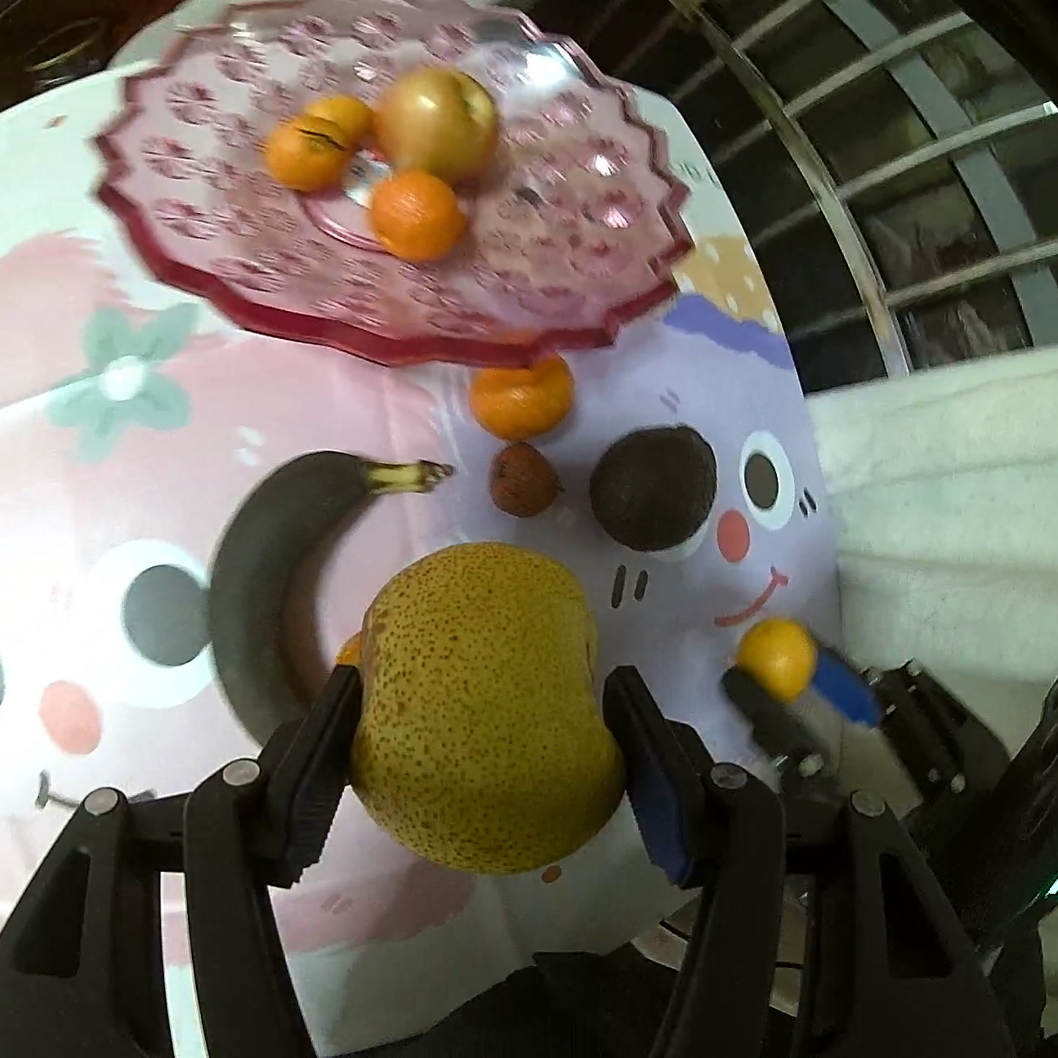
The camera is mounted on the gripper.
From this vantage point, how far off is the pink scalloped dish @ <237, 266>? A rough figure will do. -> around 14 cm
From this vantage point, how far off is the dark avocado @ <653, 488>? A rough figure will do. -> around 20 cm
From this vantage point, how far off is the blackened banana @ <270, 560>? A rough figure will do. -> around 17 cm
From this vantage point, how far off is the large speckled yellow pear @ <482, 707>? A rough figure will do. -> around 8 cm
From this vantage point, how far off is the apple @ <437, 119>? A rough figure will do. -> around 16 cm
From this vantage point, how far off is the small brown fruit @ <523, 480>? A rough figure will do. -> around 20 cm
